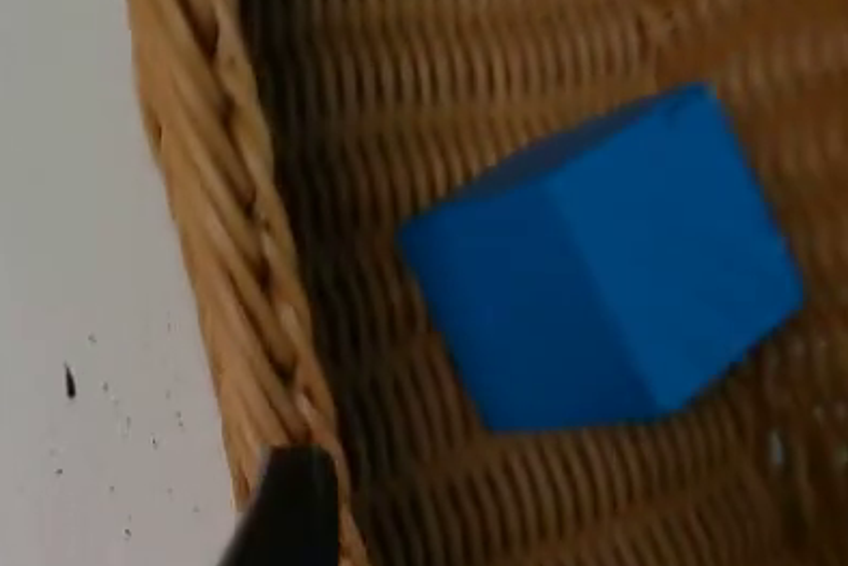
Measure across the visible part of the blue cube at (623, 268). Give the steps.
Real span: about 6.8 cm
Edge pixels: (452, 350), (765, 202)
Span in pixels = sqrt((765 - 452)^2 + (350 - 202)^2) = 346 px
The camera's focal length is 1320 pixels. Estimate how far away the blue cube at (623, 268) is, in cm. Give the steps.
Depth = focal length * real span / span in pixels = 1320 * 6.8 / 346 = 25.9 cm
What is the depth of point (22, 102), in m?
0.255
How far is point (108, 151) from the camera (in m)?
0.262
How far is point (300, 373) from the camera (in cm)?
19.3
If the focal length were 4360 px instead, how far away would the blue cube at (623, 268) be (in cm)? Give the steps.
Depth = focal length * real span / span in pixels = 4360 * 6.8 / 346 = 85.7 cm
